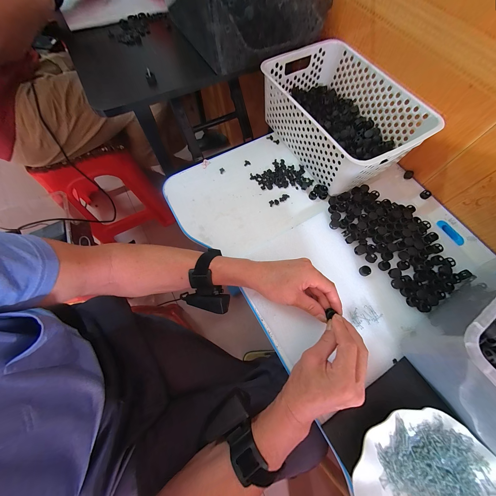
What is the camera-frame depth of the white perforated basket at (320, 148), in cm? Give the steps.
Edge pixels: (275, 56), (374, 177)
True span across the view: about 32.4 cm
Apparent span = sqrt((374 - 275)^2 + (177 - 56)^2) = 156 px
Focal length: about 210 px
Distance from the camera = focal length * true span / apparent span = 210 * 32.4 / 156 = 43.6 cm
